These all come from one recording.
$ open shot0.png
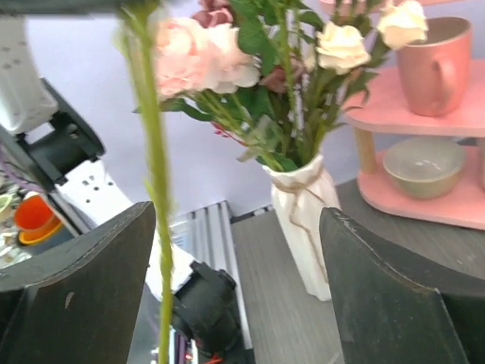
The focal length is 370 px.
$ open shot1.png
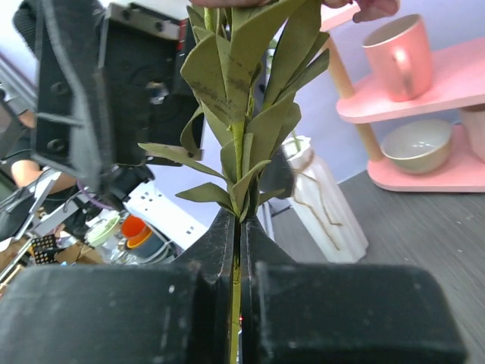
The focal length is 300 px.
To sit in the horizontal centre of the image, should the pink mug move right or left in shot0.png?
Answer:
left
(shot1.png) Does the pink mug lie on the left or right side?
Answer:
right
